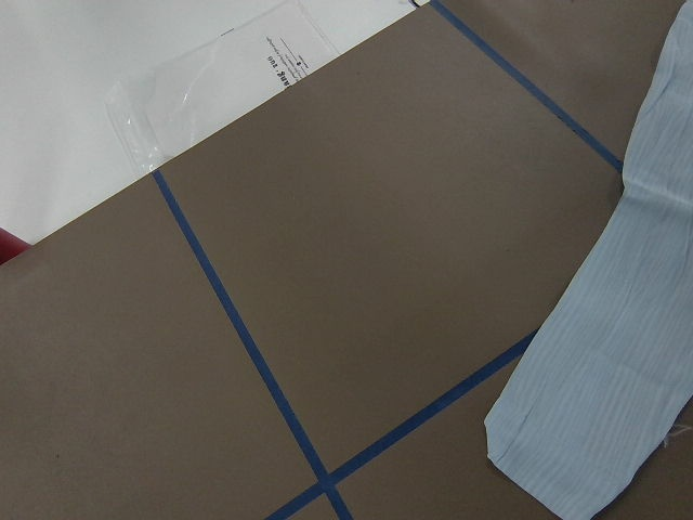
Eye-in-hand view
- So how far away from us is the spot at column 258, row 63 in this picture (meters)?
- The depth is 0.776 m.
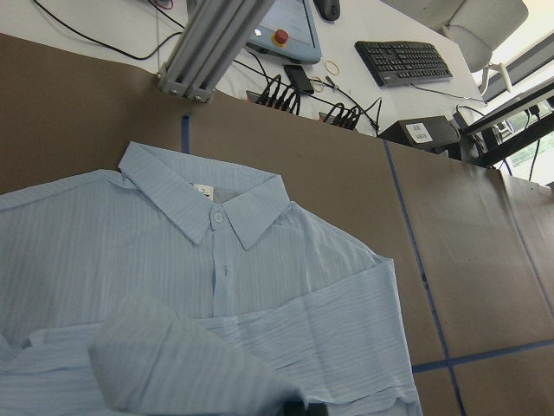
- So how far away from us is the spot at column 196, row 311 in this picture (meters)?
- The depth is 0.418 m.
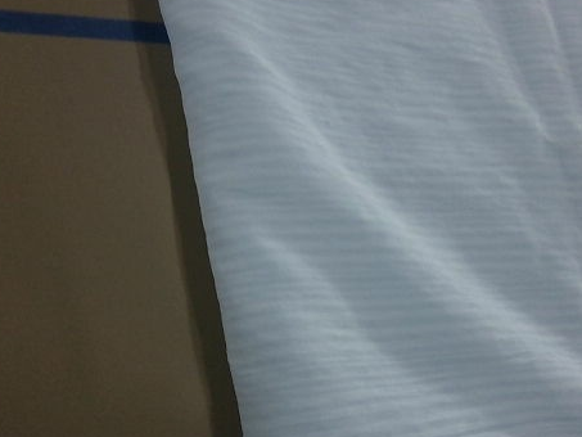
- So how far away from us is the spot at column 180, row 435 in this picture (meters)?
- The depth is 0.203 m.
